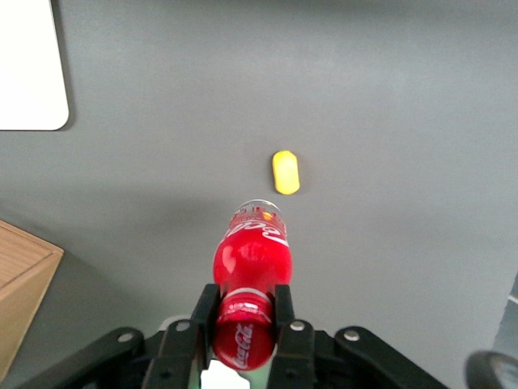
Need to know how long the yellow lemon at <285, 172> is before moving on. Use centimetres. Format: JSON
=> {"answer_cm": 8.2}
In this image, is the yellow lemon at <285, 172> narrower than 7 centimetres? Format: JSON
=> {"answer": true}
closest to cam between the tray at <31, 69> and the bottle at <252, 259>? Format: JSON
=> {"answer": "bottle"}
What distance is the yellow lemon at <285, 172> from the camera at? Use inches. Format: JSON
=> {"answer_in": 21.8}
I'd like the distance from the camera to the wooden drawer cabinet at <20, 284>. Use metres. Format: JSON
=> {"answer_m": 0.506}
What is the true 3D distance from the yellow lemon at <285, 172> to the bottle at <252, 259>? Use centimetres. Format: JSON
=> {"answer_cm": 39.7}
